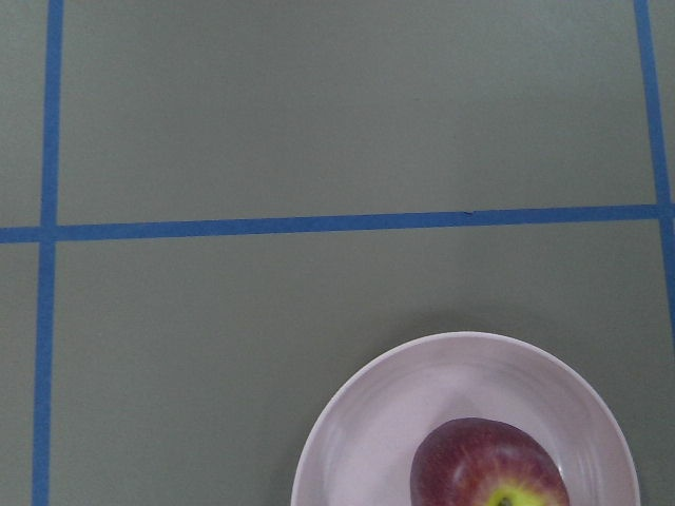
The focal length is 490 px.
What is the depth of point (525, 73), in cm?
33.3
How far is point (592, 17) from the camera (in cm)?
33.9
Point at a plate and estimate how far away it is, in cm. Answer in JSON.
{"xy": [439, 378], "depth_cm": 30.0}
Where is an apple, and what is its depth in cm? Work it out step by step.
Pixel: (475, 461)
Edges: (412, 461), (553, 461)
Size in the image = 553 − 412 = 141 px
Actual size ≈ 7.3 cm
Depth = focal length × actual size ÷ size in the image = 490 × 7.3 ÷ 141 = 25.4 cm
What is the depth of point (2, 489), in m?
0.293
